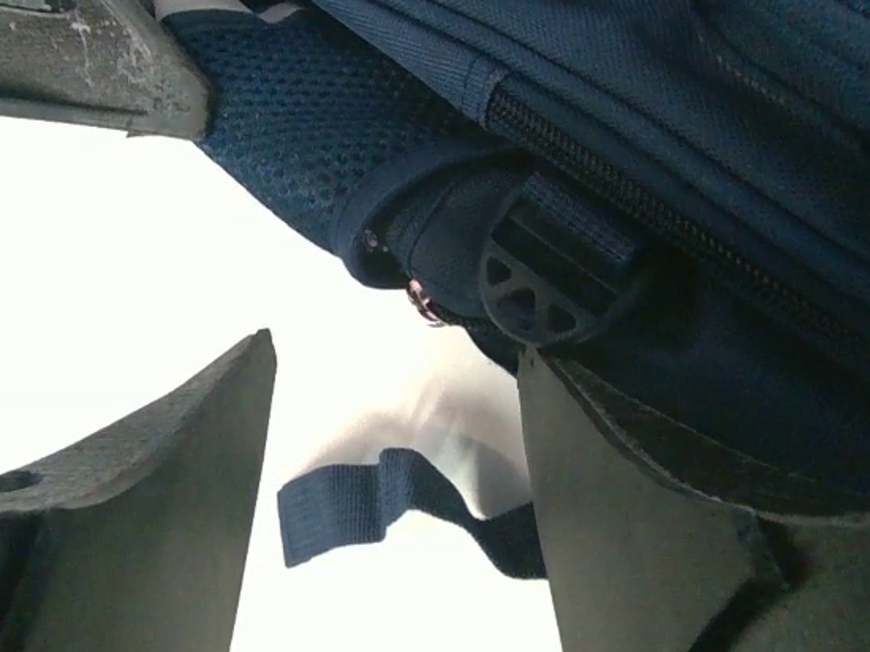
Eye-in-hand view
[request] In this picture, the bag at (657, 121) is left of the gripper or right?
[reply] Relative to the end effector, the bag at (657, 121) falls on the right.
